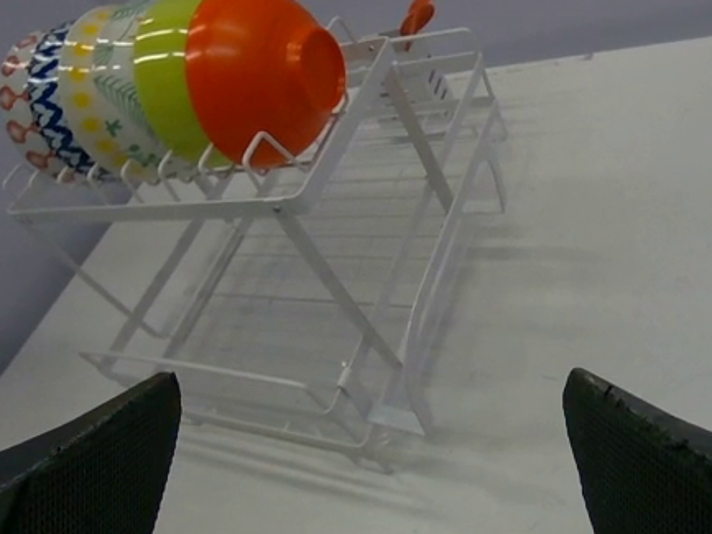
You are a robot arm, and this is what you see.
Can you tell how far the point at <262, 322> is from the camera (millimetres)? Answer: around 687 mm
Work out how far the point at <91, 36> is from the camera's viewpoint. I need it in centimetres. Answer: around 41.8 cm
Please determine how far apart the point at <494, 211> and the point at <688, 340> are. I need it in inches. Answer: around 9.2 in
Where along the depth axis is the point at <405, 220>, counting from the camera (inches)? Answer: around 27.2 in
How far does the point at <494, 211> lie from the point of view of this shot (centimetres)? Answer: around 64.3 cm
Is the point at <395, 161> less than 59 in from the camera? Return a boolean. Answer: true
